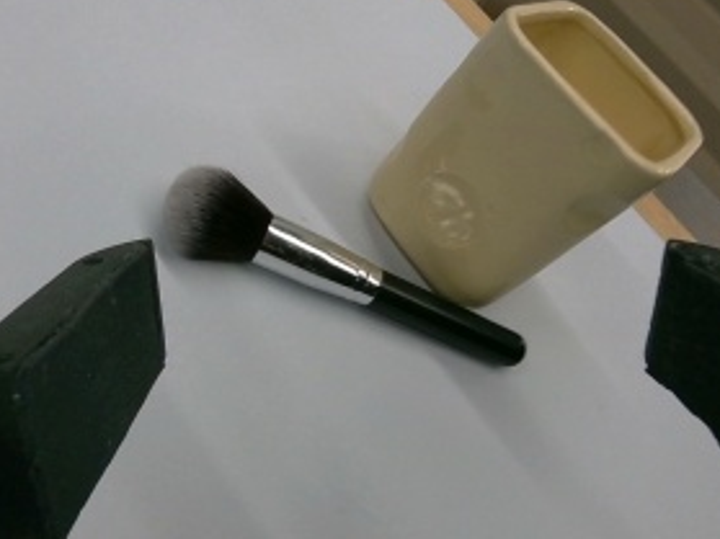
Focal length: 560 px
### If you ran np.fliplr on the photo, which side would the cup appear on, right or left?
left

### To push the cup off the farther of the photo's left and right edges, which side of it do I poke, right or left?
right

